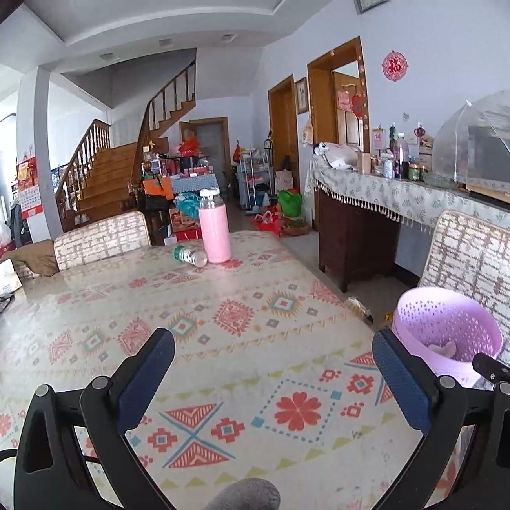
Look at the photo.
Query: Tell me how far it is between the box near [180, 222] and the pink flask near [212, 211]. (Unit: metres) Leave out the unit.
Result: 2.290
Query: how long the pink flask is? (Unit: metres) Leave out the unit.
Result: 0.188
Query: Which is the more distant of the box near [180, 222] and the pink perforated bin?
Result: box
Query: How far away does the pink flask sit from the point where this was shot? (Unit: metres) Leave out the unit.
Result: 0.551
